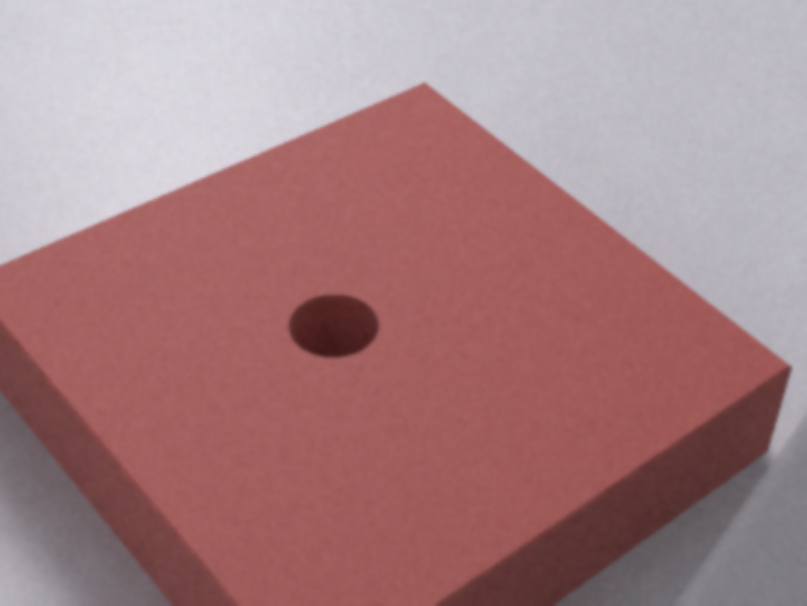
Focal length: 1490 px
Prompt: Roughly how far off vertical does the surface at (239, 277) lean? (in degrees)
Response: 90

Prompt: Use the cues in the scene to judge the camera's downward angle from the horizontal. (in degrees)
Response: 44

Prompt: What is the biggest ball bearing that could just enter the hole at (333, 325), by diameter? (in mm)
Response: 16

